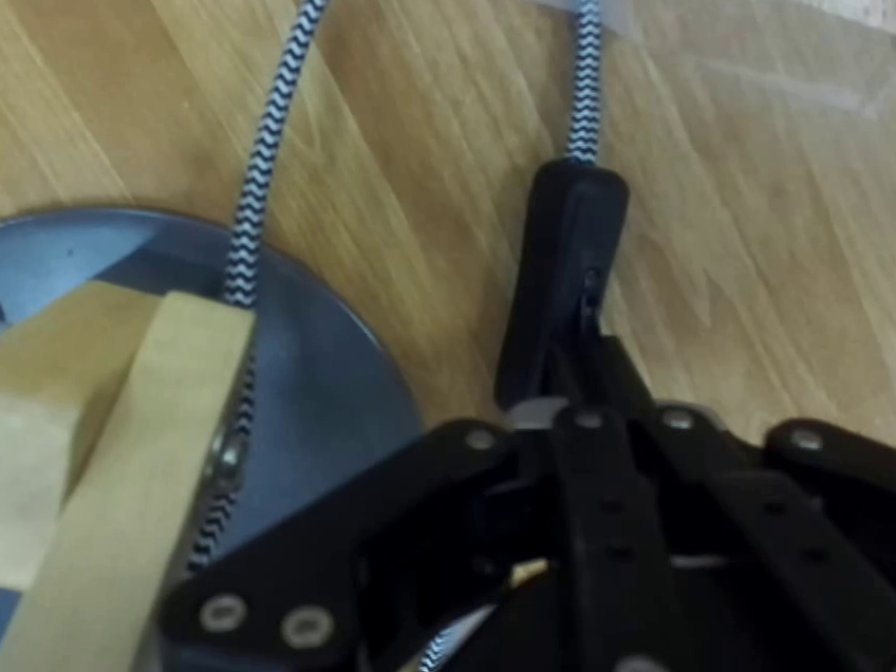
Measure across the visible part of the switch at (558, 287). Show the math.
Real size ≈ 1.9 cm
Edges: (516, 278), (602, 298)
Size in the image = √((602 − 516)² + (298 − 278)²) = 88 px
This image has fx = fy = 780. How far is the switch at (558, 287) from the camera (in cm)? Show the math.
Depth = focal length × real size ÷ size in the image = 780 × 1.9 ÷ 88 = 16.8 cm
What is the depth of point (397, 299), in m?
0.182
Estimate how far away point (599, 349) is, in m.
0.157
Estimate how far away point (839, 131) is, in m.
0.180
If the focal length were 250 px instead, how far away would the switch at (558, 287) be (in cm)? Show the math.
Depth = focal length × real size ÷ size in the image = 250 × 1.9 ÷ 88 = 5.4 cm
